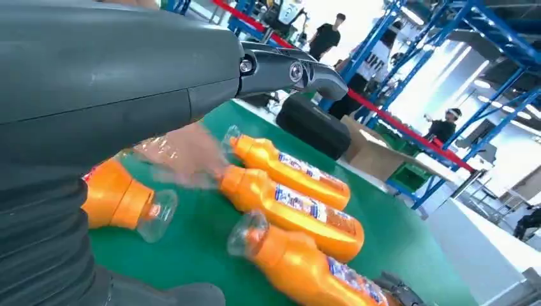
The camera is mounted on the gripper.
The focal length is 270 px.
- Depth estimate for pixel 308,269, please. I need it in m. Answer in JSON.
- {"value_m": 0.317}
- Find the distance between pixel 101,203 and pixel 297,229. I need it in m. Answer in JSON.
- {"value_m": 0.266}
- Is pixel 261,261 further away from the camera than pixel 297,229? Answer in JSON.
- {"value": false}
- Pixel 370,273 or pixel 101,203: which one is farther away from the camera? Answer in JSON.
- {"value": "pixel 370,273"}
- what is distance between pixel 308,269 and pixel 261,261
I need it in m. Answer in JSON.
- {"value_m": 0.056}
